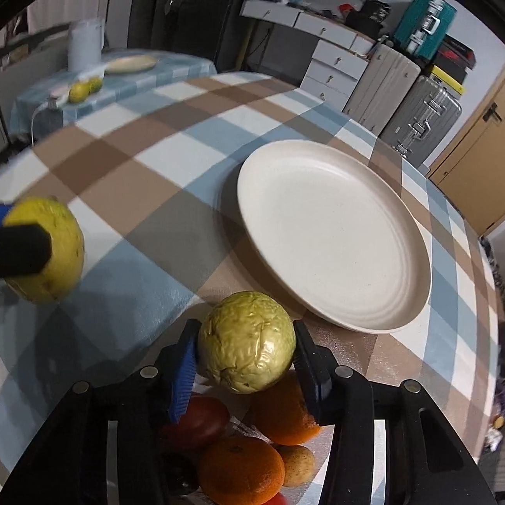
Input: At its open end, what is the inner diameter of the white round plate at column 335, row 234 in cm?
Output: 19.1 cm
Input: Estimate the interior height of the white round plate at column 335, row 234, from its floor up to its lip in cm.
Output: 2.3 cm
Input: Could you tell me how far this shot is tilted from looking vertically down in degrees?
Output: 35°
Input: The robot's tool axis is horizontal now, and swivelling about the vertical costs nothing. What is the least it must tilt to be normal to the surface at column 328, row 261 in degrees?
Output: 90°
